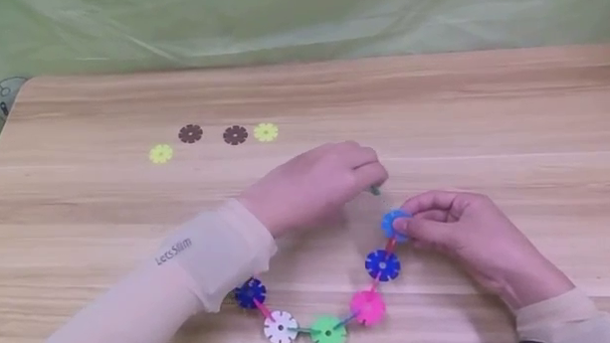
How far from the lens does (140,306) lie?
0.343 m

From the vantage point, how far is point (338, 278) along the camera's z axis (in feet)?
1.700

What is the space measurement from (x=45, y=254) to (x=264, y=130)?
32.1 centimetres

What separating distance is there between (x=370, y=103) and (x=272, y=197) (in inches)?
10.59

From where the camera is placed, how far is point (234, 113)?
0.629 m

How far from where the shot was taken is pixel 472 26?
644 millimetres

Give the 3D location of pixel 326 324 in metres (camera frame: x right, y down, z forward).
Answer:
(0.018, 0.159, 0.471)

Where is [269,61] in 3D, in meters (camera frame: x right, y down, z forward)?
(-0.051, -0.181, 0.672)

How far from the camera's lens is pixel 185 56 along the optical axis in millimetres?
641

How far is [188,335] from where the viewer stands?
47.8cm

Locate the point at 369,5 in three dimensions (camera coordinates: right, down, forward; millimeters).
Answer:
(84, -237, 594)

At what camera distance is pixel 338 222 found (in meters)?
0.539

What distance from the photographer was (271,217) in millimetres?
414

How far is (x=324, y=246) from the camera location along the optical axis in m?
0.534

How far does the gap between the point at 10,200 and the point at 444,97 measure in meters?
0.586

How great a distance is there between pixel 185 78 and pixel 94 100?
14.1 cm

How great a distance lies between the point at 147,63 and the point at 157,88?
0.143 feet

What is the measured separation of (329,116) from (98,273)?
359 mm
